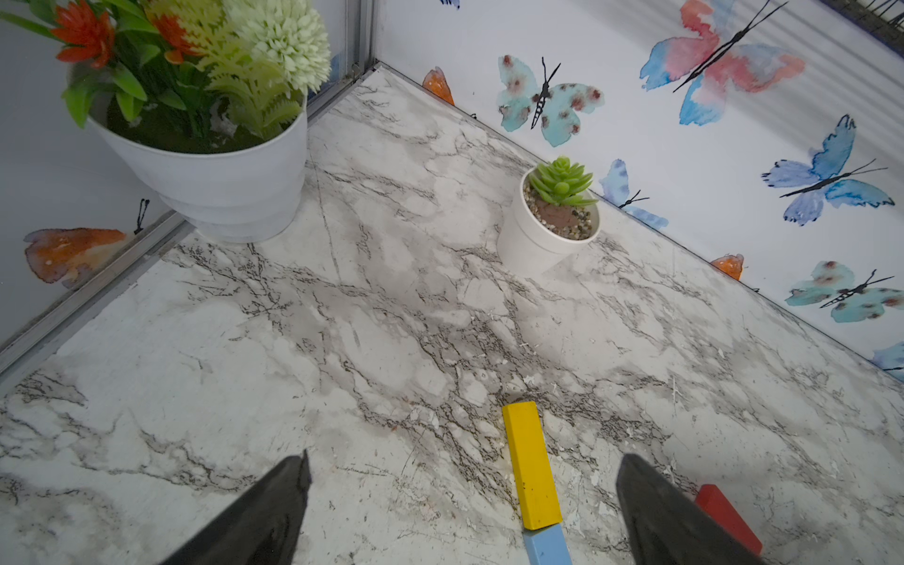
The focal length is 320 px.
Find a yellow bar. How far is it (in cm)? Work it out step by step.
Pixel: (541, 512)
Edges: (513, 468), (549, 461)
Span in the image = √((549 - 513)² + (468 - 461)²) = 37 px
Physical span ≈ 3.2 cm
Depth = focal length · physical span / span in the image = 320 · 3.2 / 37 = 27.7 cm
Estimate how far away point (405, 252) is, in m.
0.34
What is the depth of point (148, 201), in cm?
30.3
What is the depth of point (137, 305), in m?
0.25
